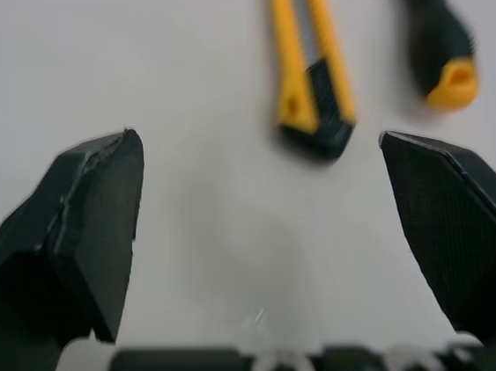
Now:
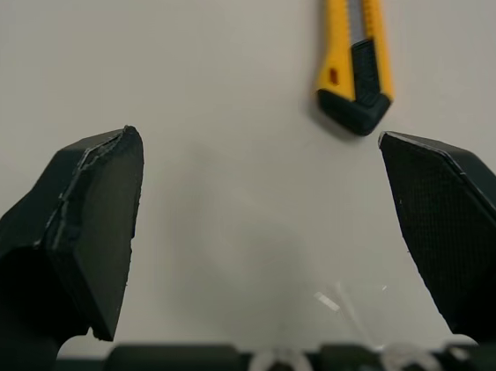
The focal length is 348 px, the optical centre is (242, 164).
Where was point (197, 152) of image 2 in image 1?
hidden
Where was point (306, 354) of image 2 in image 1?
on the gripper
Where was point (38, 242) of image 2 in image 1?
on the gripper
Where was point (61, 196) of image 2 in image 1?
on the gripper
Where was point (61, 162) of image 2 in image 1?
on the gripper
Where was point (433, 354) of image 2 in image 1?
on the gripper
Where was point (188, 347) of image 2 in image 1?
on the gripper
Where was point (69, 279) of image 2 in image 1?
on the gripper
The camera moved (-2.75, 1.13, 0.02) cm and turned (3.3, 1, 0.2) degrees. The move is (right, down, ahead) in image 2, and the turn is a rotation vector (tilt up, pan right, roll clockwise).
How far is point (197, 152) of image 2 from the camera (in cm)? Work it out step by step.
Match in image 1: hidden, so can't triangulate
Depth: about 14.3 cm
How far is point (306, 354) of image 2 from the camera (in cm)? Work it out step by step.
Match in image 1: it moves with the camera, so can't triangulate
Depth: about 5.2 cm
